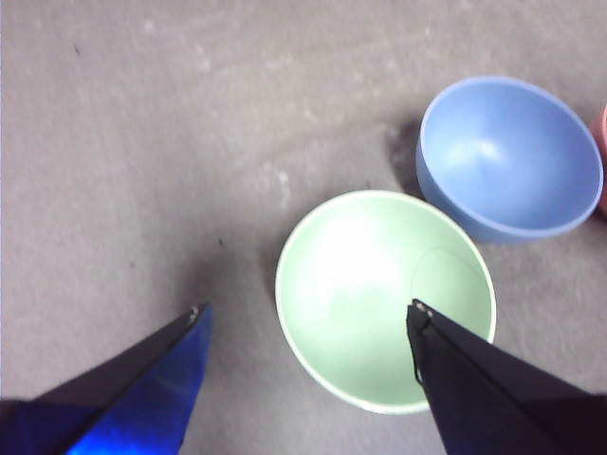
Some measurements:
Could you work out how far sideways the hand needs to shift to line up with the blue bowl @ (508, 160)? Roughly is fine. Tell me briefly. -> Around 19 centimetres right.
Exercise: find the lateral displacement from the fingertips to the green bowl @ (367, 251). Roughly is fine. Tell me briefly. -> Around 5 centimetres right.
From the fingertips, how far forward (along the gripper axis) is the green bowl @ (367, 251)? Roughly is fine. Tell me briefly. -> Estimated 22 centimetres.
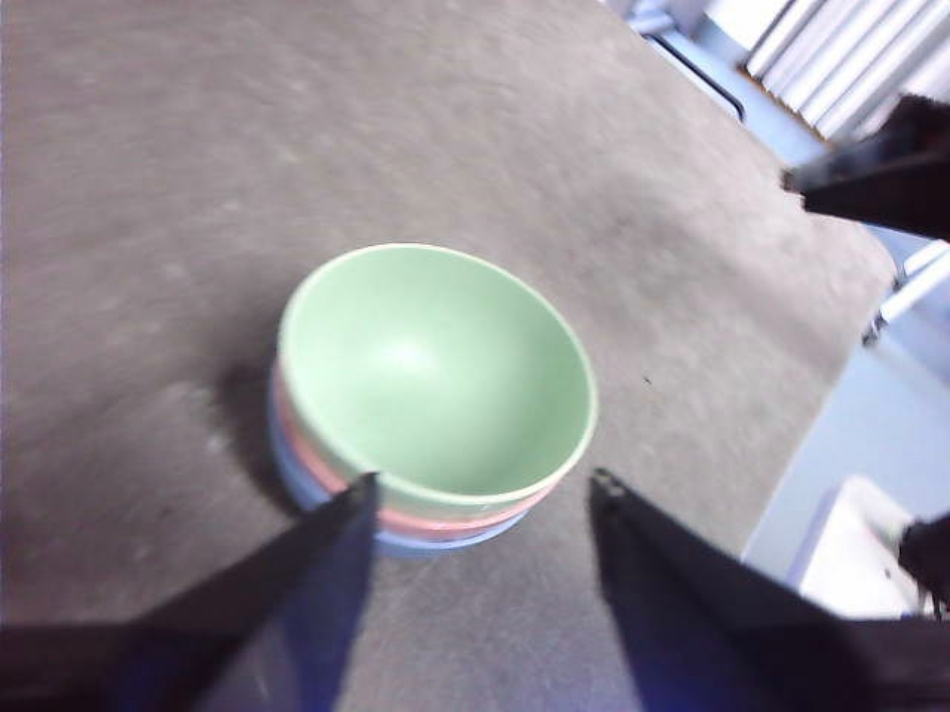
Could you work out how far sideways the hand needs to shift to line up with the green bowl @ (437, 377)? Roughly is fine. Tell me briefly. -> Around 3 centimetres left.
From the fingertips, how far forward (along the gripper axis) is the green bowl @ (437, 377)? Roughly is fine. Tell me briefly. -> Estimated 25 centimetres.
